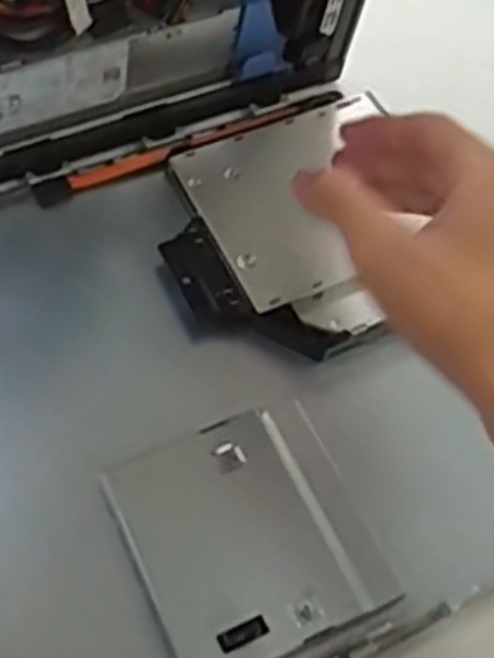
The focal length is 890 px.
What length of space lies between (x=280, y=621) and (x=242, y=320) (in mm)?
136

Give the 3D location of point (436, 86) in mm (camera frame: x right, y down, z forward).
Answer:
(118, -153, 565)

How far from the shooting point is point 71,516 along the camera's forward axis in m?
0.40

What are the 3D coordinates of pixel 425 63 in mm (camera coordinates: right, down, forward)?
(113, -169, 571)

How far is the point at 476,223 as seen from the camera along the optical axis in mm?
300

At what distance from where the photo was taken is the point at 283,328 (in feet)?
1.47

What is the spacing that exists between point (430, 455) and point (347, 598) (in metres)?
0.08

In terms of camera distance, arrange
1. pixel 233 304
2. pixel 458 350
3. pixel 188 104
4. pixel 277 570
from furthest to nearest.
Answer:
pixel 188 104 > pixel 233 304 > pixel 277 570 > pixel 458 350

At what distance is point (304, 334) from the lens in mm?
447

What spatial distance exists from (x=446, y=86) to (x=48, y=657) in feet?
1.31

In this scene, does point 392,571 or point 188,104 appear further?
point 188,104

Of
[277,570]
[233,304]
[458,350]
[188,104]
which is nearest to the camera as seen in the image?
[458,350]

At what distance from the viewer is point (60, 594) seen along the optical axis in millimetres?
381

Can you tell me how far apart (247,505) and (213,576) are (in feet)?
0.10

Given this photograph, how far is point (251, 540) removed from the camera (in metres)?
0.39

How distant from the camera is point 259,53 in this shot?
49.5 centimetres

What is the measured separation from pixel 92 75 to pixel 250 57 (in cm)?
9.5

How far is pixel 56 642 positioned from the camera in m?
0.37

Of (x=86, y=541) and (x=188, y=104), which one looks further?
(x=188, y=104)

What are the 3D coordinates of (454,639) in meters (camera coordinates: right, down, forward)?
(0.080, 0.121, 0.400)

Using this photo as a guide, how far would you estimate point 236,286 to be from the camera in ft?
1.47

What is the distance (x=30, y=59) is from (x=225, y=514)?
0.23 meters
